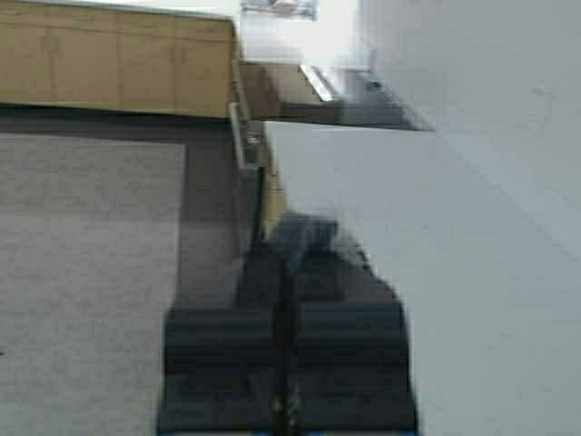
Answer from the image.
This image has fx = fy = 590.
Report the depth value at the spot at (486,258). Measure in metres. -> 1.123m
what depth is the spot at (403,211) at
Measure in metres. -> 1.280m
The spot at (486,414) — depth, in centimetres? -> 75.6cm
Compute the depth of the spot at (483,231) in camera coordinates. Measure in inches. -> 48.4in
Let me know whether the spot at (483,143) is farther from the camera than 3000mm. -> nope
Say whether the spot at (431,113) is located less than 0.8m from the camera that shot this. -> nope
